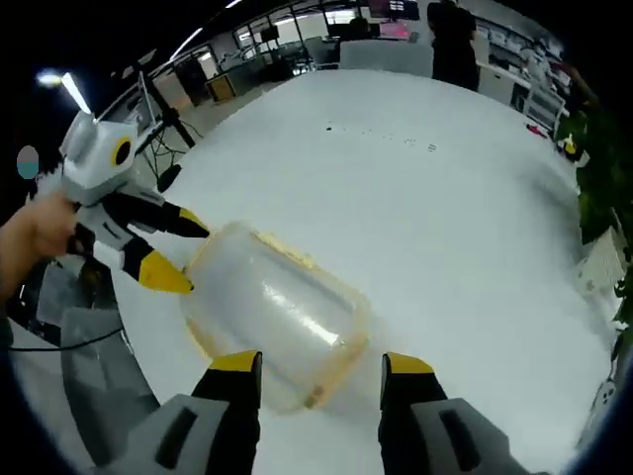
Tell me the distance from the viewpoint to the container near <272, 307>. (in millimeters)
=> ~227 millimeters
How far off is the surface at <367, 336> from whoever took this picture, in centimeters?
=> ~18.8 centimeters
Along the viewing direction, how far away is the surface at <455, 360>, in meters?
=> ~0.152 meters
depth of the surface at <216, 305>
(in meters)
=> ~0.244 meters
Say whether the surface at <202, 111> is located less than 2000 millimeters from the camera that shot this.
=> No
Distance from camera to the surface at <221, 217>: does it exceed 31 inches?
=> No
